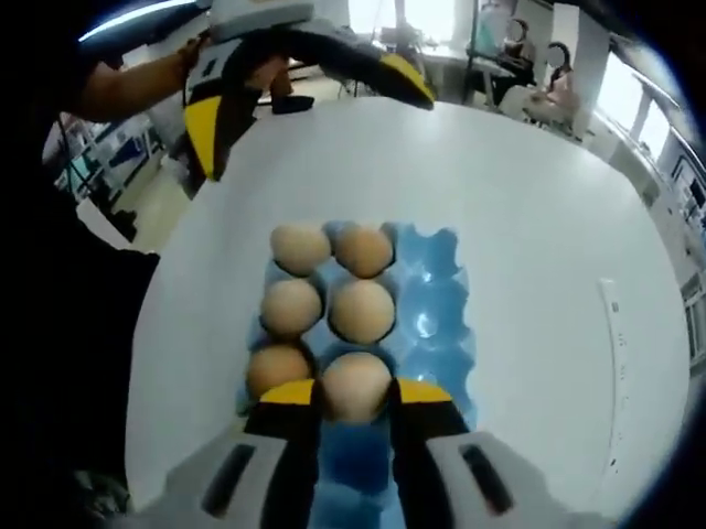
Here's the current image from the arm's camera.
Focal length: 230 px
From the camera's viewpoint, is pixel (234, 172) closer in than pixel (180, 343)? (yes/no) No.
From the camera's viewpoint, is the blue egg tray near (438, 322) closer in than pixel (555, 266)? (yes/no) Yes.
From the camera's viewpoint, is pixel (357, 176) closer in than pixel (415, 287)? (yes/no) No.
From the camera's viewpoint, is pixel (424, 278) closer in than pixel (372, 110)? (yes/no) Yes.
